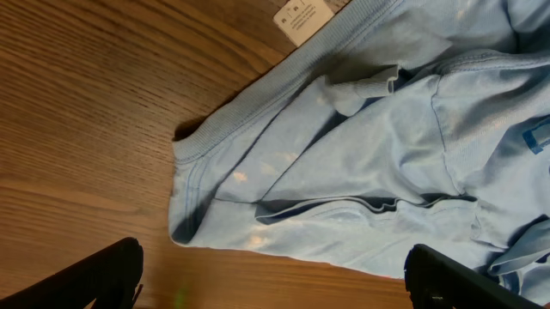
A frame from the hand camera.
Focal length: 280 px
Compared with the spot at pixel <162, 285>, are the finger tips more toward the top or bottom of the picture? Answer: top
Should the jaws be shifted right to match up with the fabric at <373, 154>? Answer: yes
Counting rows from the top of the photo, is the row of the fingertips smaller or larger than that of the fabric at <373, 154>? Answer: larger
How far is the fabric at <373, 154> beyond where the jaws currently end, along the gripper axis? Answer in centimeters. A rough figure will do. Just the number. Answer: 12
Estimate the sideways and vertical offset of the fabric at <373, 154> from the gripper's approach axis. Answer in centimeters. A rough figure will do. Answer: right: 8, down: 2
